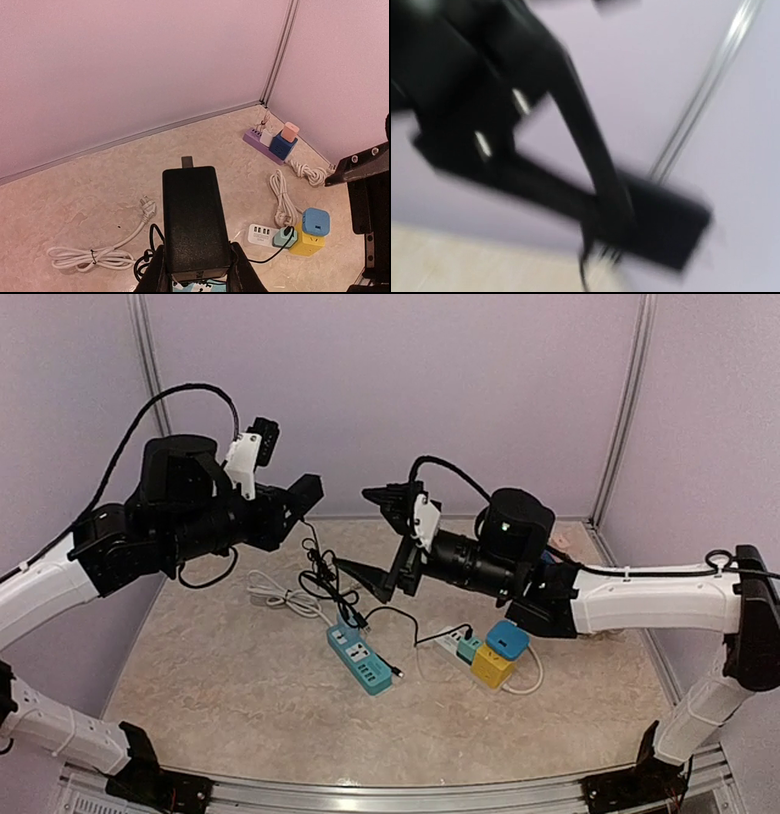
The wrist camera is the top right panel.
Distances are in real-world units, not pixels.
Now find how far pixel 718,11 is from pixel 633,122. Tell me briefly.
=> Around 28.6cm, point to point.
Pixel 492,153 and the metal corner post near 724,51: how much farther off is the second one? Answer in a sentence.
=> It's 63.9cm deeper.
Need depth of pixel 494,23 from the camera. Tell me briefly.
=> Approximately 12.7cm.
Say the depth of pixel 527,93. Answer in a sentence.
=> The depth is 13.4cm.
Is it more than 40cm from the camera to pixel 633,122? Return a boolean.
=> True
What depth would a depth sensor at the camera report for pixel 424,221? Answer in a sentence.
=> Pixel 424,221 sits about 69.2cm away.
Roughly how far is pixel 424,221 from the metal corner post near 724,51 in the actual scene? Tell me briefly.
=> Looks like 68.3cm.
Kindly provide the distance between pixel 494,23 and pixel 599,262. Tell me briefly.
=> Best guess: 76.9cm.
